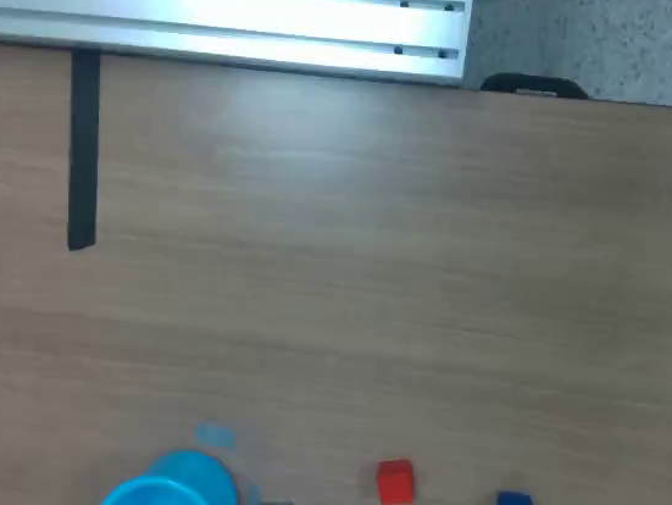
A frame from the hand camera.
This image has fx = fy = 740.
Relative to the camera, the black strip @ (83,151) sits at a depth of 600 millimetres.
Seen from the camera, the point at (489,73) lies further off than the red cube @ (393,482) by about 613 millimetres.
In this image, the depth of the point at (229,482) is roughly 619 millimetres.
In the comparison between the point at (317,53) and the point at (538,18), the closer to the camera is the point at (317,53).
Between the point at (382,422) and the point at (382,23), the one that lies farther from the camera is the point at (382,422).
